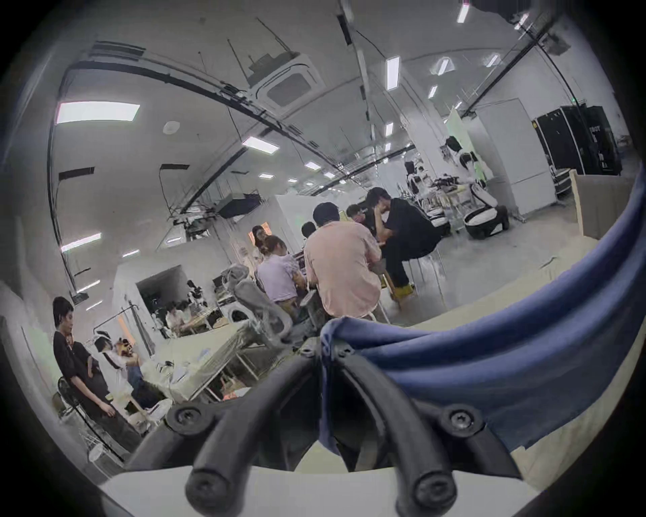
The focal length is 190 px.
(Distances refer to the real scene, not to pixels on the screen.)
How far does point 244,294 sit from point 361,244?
92.7 centimetres

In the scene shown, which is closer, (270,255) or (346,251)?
(346,251)

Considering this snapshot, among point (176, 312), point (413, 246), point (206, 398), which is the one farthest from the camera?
point (176, 312)

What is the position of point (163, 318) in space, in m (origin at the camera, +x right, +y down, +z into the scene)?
(-3.898, 1.439, 3.468)

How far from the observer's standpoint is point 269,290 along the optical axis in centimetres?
159.5

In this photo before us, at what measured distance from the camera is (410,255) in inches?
67.46

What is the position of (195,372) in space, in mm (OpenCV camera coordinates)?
(-990, 880, 1103)

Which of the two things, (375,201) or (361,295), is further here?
(375,201)

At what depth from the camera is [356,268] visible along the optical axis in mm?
1193

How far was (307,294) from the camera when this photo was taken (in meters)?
1.594

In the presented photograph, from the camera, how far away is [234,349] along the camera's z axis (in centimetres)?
153.6

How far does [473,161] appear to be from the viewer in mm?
1902

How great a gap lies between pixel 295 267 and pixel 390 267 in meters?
1.000

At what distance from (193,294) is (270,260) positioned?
14.567ft

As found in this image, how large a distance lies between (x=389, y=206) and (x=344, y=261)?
2.806 ft

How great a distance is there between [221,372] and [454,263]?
2954 millimetres

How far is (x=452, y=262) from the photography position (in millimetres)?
2241

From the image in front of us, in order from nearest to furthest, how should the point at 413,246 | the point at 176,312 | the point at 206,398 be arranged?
the point at 206,398 → the point at 413,246 → the point at 176,312

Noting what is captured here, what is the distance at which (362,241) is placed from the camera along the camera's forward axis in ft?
4.067

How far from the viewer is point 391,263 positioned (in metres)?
1.893

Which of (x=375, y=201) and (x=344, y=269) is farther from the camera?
(x=375, y=201)

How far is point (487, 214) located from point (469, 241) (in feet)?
1.757

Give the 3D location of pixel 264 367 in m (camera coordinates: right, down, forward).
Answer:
(-0.644, 1.185, 1.825)
